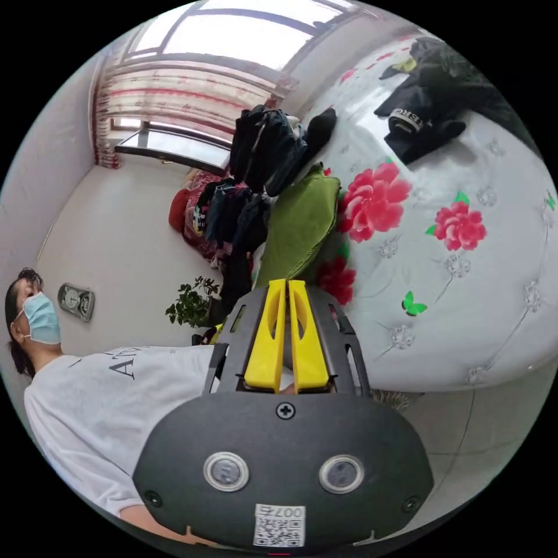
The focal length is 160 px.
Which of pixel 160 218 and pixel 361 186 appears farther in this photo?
pixel 160 218

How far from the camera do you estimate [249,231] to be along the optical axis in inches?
44.49

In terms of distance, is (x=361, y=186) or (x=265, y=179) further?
(x=265, y=179)

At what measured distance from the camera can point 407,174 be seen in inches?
9.93

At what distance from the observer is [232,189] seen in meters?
1.061

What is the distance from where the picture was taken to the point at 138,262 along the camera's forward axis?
156.0cm

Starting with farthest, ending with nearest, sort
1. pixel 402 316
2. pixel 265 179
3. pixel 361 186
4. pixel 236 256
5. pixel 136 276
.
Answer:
1. pixel 136 276
2. pixel 236 256
3. pixel 265 179
4. pixel 361 186
5. pixel 402 316

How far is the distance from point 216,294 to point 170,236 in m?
1.192

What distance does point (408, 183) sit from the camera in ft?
0.826

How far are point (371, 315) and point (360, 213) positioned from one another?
0.874ft

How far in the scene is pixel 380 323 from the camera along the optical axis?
266 millimetres

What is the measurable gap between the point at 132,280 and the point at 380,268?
2249 mm

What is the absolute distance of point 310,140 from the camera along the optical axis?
65.5 cm

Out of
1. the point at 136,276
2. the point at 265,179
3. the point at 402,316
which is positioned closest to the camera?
the point at 402,316

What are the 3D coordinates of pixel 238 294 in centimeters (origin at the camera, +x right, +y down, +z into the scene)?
(-25.3, 6.9, 103.7)

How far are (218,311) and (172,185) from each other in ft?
7.233

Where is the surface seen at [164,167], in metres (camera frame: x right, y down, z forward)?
(-1.880, -1.945, 1.932)

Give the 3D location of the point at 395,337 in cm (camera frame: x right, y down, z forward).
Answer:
(20.2, 9.2, 22.9)

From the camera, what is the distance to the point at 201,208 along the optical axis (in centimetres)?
104.1

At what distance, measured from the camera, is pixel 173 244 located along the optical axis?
6.019ft

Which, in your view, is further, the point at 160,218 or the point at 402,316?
the point at 160,218

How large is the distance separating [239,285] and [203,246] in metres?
1.239

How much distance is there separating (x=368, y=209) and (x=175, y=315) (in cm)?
155.9
